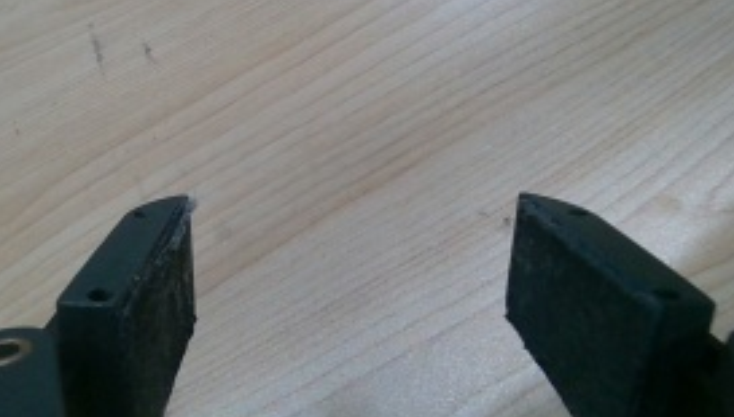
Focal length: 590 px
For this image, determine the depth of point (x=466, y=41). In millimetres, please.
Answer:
207
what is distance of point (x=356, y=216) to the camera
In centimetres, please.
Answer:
17.9
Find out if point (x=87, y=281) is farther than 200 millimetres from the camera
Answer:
no
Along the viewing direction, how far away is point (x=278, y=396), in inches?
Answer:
6.1
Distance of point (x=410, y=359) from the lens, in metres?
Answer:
0.154
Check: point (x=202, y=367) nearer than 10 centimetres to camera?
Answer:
no
